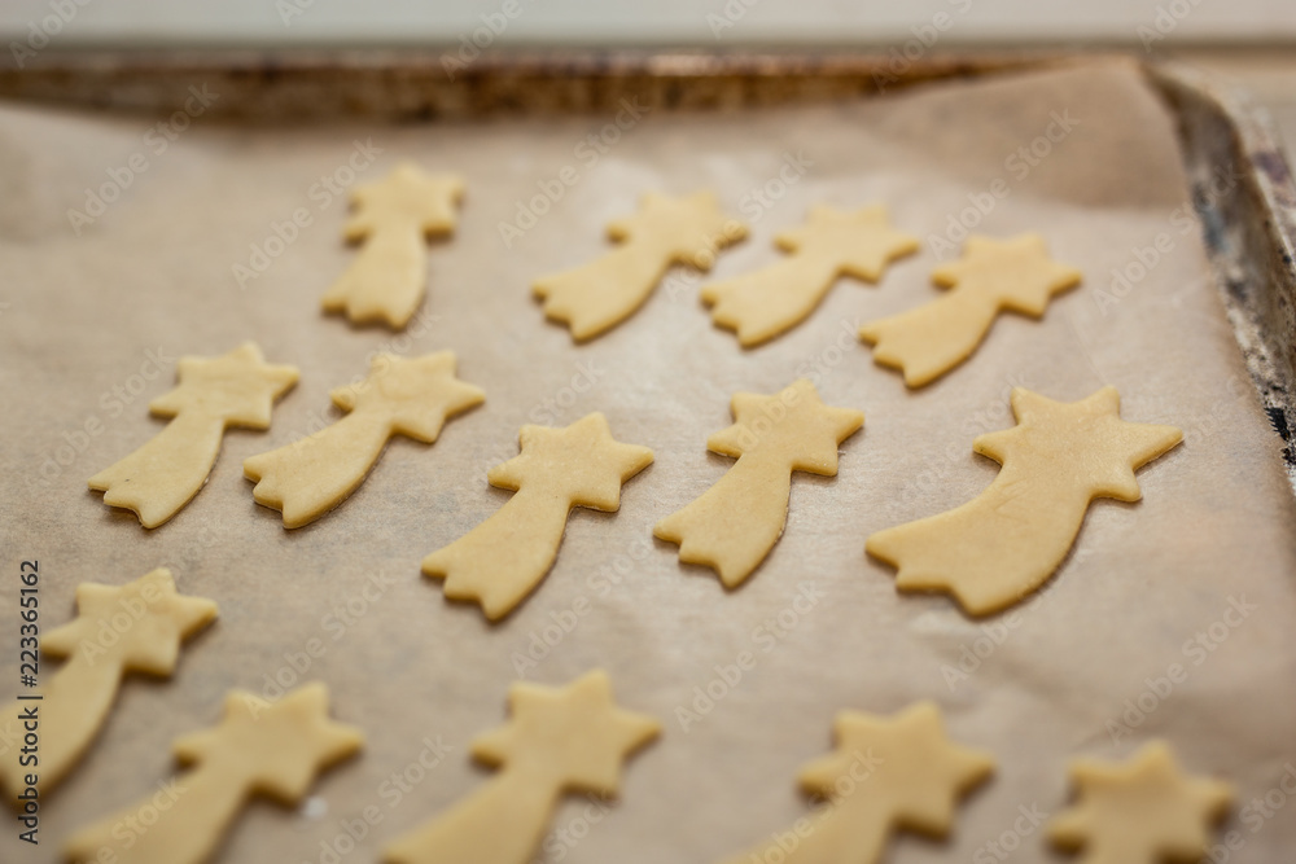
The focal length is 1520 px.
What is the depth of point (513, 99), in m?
0.473
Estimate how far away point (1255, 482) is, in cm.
35.2
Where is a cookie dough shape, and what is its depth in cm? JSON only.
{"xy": [1025, 501], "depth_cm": 35.5}
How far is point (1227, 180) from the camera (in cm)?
41.7
